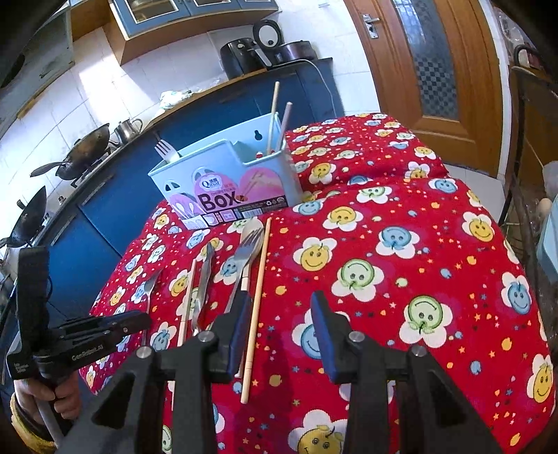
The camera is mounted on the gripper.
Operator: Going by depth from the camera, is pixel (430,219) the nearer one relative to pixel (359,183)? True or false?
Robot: True
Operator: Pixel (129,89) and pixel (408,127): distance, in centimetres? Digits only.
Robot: 172.4
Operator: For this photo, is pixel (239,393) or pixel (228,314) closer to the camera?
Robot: pixel (228,314)
